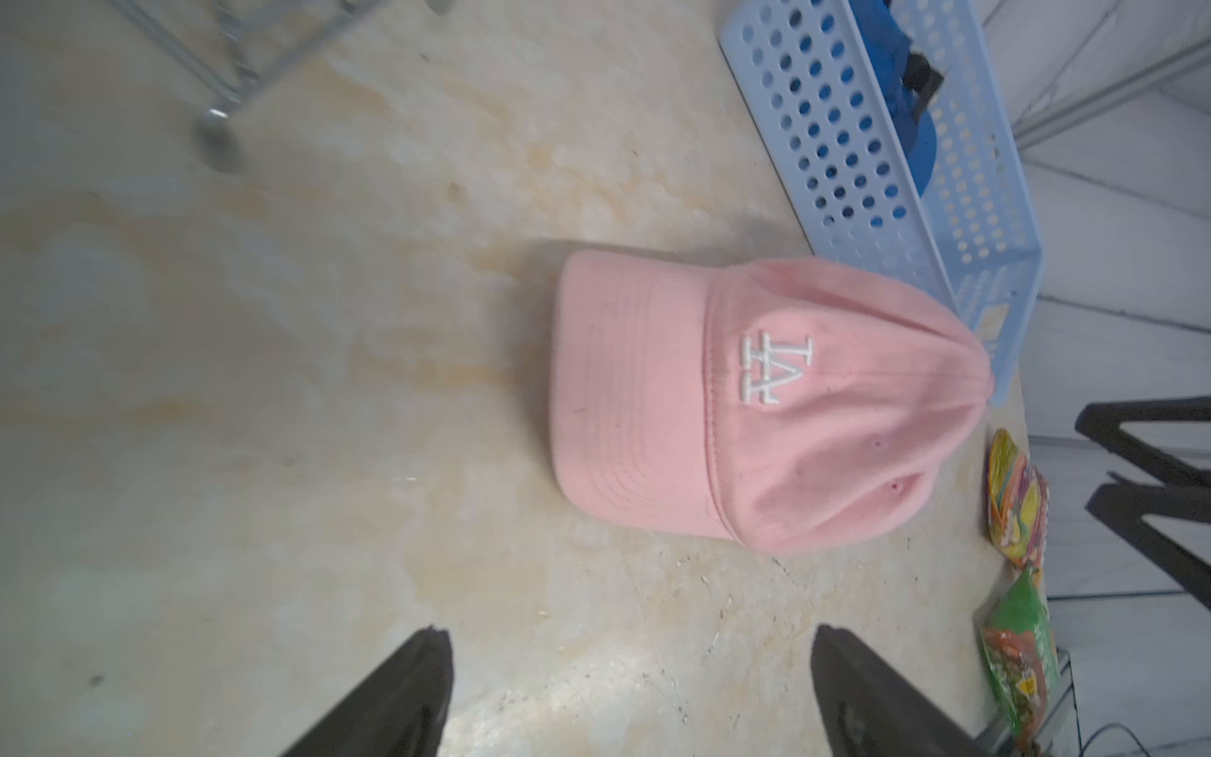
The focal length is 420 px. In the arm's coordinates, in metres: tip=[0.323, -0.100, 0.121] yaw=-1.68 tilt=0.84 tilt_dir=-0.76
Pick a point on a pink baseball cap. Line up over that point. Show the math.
Pink baseball cap: at (767, 395)
Going straight down, the gripper lands at: (485, 563)
Gap right in the picture ≈ 0.102 m
Gap up in the picture ≈ 0.067 m
Picture right, in the arm's axes = (cos(yaw), sin(yaw)) = (cos(-1.68), sin(-1.68)) = (-0.109, -0.994)
Picture up, in the arm's axes = (-sin(yaw), cos(yaw)) = (0.994, -0.109)
Move = gap right × picture right + gap up × picture up = 0.102 × (-0.109, -0.994) + 0.067 × (0.994, -0.109) = (0.055, -0.109) m
Target = tip + move = (0.323, -0.100) + (0.055, -0.109) = (0.378, -0.209) m
Length of the move = √(0.055² + (-0.109)²) = 0.122 m
Lined up to begin with (within 0.02 m)? 0.122 ≥ 0.02, so no
